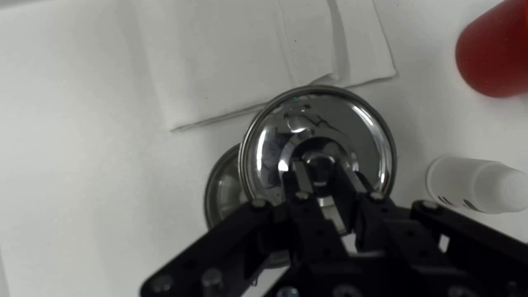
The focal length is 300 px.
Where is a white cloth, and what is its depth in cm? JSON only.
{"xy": [235, 50], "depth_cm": 26.3}
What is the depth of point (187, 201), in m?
0.27
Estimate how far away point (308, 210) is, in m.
0.12
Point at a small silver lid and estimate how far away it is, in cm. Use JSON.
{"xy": [321, 112], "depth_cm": 18.4}
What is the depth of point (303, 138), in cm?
18.0
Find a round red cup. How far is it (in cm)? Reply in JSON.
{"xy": [492, 45], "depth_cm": 23.5}
